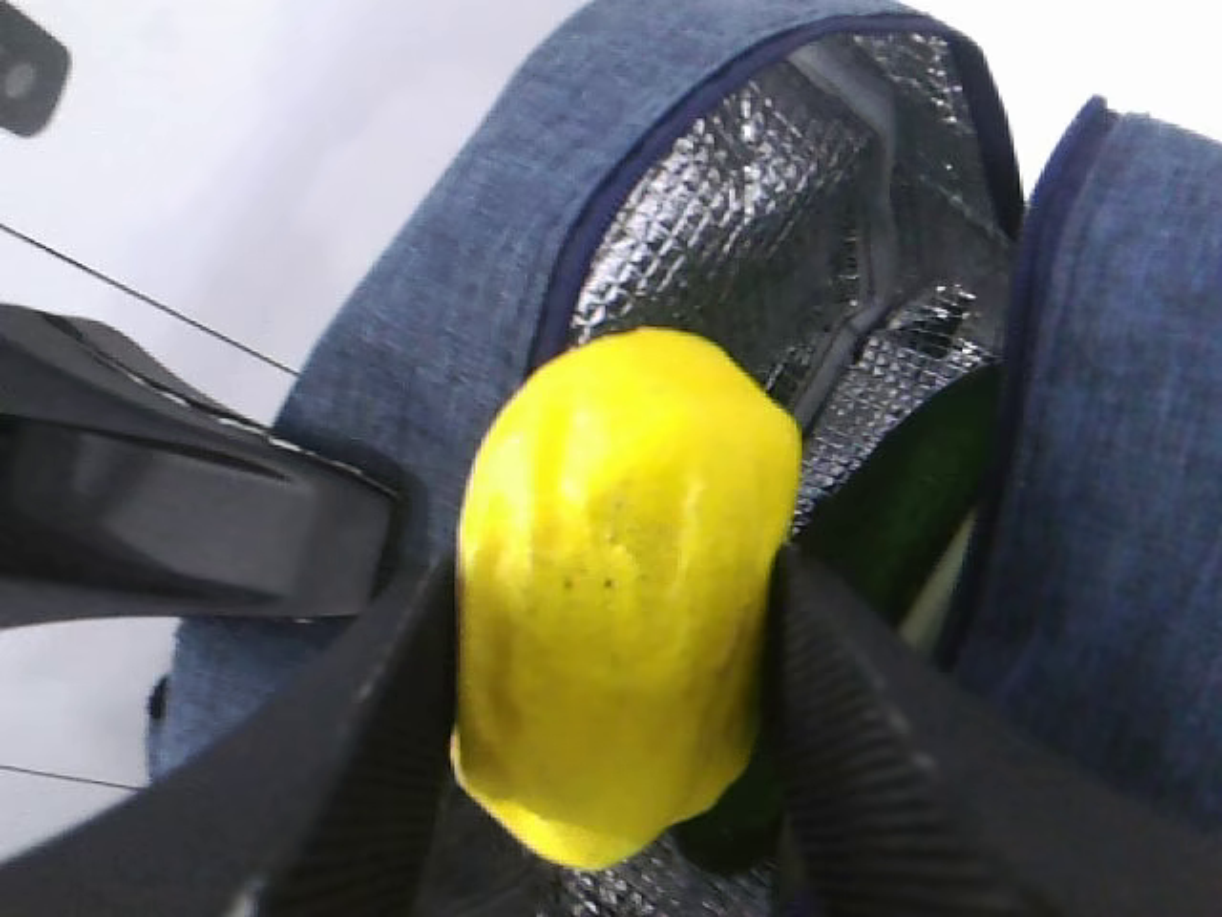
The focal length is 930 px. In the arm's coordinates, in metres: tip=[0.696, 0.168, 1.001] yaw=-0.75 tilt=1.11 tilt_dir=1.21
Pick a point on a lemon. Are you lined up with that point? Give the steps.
Lemon: at (621, 595)
Where the gripper would land if lowered straight down: (606, 620)
Offset right in the image ≈ 0.013 m
Offset up in the image ≈ -0.005 m, after correcting for the viewing angle (in raw pixels, the point is above the landing spot)
Image right, in the arm's axes = (cos(yaw), sin(yaw)) = (cos(-0.75), sin(-0.75)) = (0.732, -0.682)
Image up, in the arm's axes = (-sin(yaw), cos(yaw)) = (0.682, 0.732)
Move = offset right · image right + offset up · image up = 0.013 · (0.732, -0.682) + (-0.005) · (0.682, 0.732) = (0.006, -0.013) m
New position = tip + move = (0.696, 0.168) + (0.006, -0.013) = (0.702, 0.155) m
Distance to move = √(0.006² + (-0.013)²) = 0.014 m
Lined up (within 0.02 m)? 0.014 < 0.02, so yes
